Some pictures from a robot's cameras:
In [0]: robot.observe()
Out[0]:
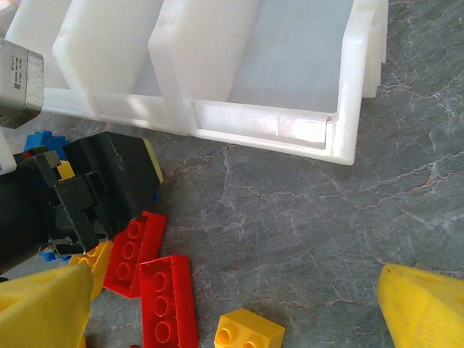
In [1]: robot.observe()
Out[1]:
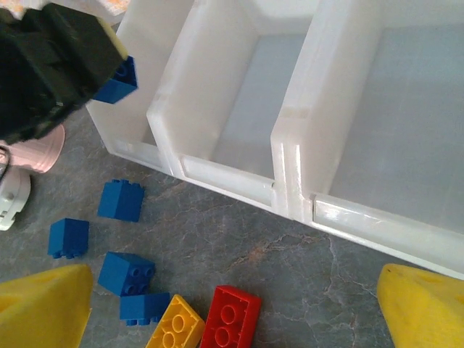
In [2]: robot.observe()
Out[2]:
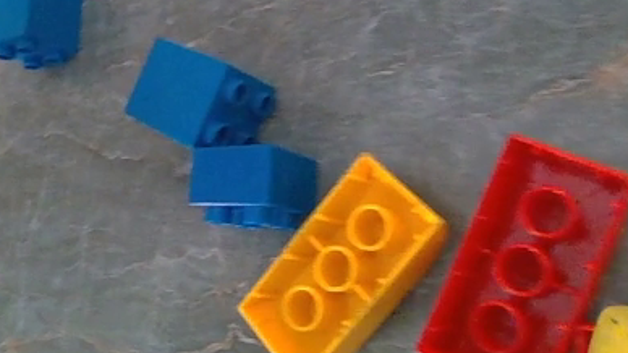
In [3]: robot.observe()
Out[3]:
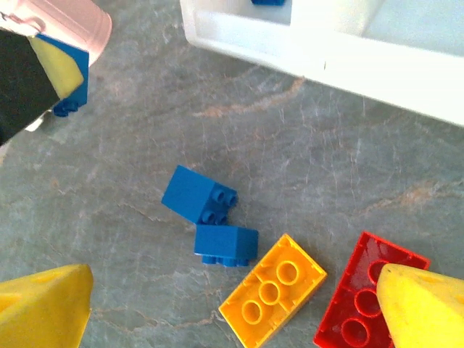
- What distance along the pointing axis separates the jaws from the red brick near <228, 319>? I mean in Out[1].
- Approximately 7.2cm.
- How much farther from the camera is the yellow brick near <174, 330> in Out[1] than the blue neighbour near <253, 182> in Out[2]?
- 3.0cm.
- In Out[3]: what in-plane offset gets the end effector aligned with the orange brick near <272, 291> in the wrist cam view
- Right by 2.2cm / down by 6.5cm.
